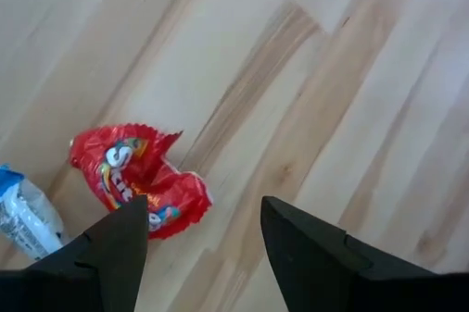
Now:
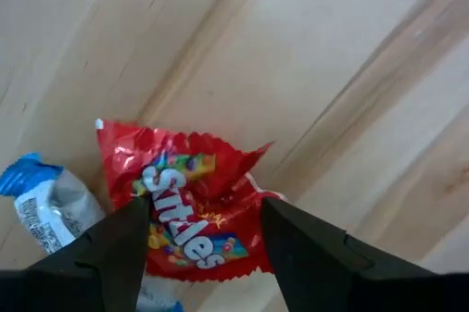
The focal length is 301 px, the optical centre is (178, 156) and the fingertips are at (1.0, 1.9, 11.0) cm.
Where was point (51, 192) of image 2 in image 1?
[18, 191]
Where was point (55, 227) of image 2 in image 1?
[23, 216]
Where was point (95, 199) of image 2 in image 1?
[47, 199]
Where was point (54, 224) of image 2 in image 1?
[22, 214]
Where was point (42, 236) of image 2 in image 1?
[11, 228]
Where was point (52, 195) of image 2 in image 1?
[18, 194]
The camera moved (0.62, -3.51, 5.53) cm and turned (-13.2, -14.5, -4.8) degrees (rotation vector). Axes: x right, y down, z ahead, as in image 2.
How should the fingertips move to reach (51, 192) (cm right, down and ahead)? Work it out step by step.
In image 1: (18, 191)
Lens distortion: small
Corrected for the turn = (18, 191) rotated by (13.2, 14.5, 4.8) degrees = (106, 112)
Disparity in y = 112 - 192 = -80 px
Pixels from centre = 112 - 156 = -44 px
Depth = (focal length * move down - pixels from centre * move ahead) / disparity = (301 * (-3.51) - (-44) * 5.53) / (-80) = (-1056.51 - (-243.32)) / (-80) = -813.19 / (-80) = 10.2 cm
Right of the camera = (x - centre x) * depth / focal length = (51 - 178) * 10.2 / 301 = -4.3 cm
Down from the camera = (y - centre y) * depth / focal length = (192 - 156) * 10.2 / 301 = 1.2 cm
Offset = (right, down, depth) - fingertips = (-4.3, 1.2, 10.2) - (1.0, 1.9, 11.0) = (-5.3, -0.7, -0.8) cm
Between the fingers? no
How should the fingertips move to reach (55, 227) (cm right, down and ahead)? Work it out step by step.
In image 1: (23, 216)
Lens distortion: small
Corrected for the turn = (23, 216) rotated by (13.2, 14.5, 4.8) degrees = (110, 135)
Disparity in y = 135 - 227 = -92 px
Pixels from centre = 135 - 156 = -21 px
Depth = (focal length * move down - pixels from centre * move ahead) / disparity = (301 * (-3.51) - (-21) * 5.53) / (-92) = (-1056.51 - (-116.13)) / (-92) = -940.38 / (-92) = 10.2 cm
Right of the camera = (x - centre x) * depth / focal length = (55 - 178) * 10.2 / 301 = -4.2 cm
Down from the camera = (y - centre y) * depth / focal length = (227 - 156) * 10.2 / 301 = 2.4 cm
Offset = (right, down, depth) - fingertips = (-4.2, 2.4, 10.2) - (1.0, 1.9, 11.0) = (-5.2, 0.5, -0.8) cm
Between the fingers? no
